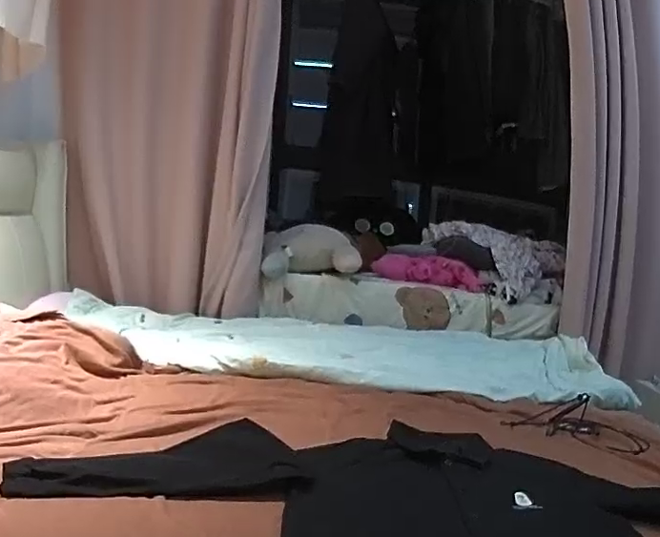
Input: What is the depth value of the point at (x=166, y=434)? Measure in centimetres.
Output: Estimated at 91 cm.
Input: Depth ordering question: the point at (x=409, y=149) in front of the point at (x=539, y=42) relative to the camera? Answer yes or no.
Output: No.
Input: the point at (x=82, y=118) further than 100 cm from cam
Answer yes or no.
Output: Yes.
